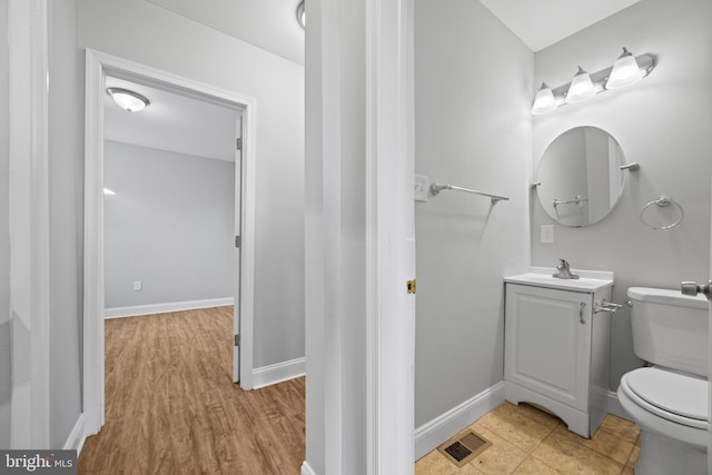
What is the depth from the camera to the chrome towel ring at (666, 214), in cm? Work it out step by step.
Edge pixels: (639, 214), (684, 214)
True size across the view ~ 24.6 cm
Apparent size = 684 - 639 = 45 px
Focal length ~ 270 px
Depth = focal length * true size / apparent size = 270 * 24.6 / 45 = 147.6 cm
